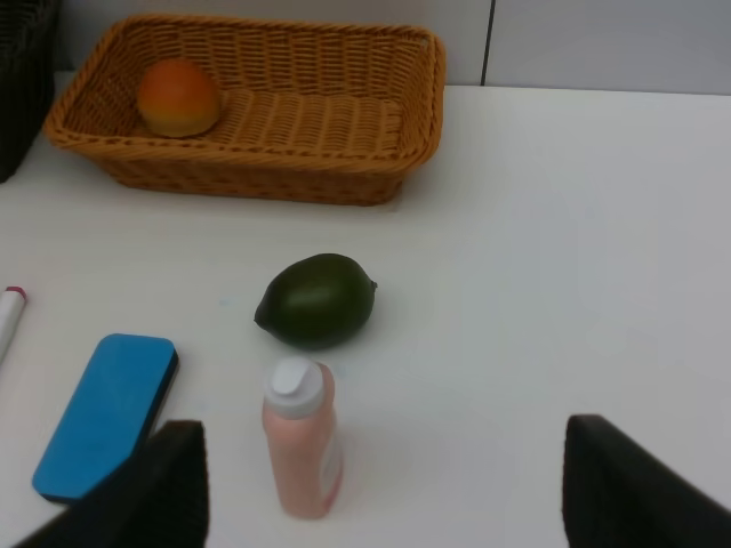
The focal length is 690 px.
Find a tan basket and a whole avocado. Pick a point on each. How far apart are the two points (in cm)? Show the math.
Tan basket: pixel (331, 117), depth ≈ 60.1 cm
Whole avocado: pixel (315, 305), depth ≈ 42.0 cm
Gap in the image plane ≈ 15.7 cm
Depth gap = 60.1 − 42.0 = 18.1 cm
Distance = √(gap in the image plane² + depth gap²) = √(15.7² + 18.1²) = 24.0 cm
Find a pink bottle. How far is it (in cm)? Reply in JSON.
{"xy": [305, 456], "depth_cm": 32.1}
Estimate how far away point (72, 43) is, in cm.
64.7
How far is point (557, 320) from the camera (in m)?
0.463
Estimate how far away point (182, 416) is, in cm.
41.9
